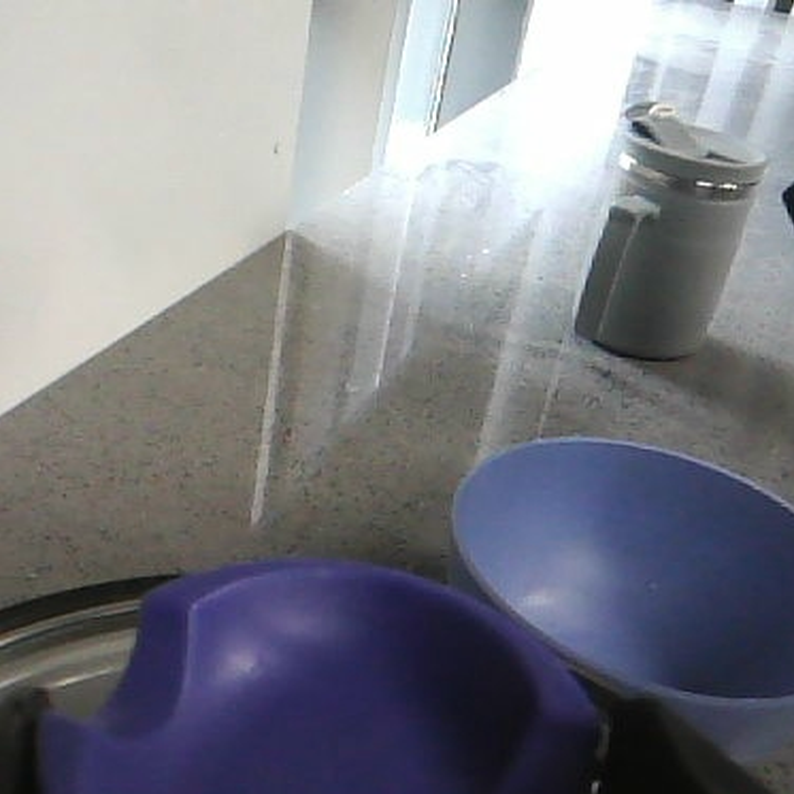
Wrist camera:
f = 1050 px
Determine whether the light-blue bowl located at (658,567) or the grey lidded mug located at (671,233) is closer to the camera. the light-blue bowl
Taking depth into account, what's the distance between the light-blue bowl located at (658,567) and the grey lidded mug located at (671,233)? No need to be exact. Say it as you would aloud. twenty-five centimetres
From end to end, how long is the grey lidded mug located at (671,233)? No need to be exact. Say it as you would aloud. fourteen centimetres
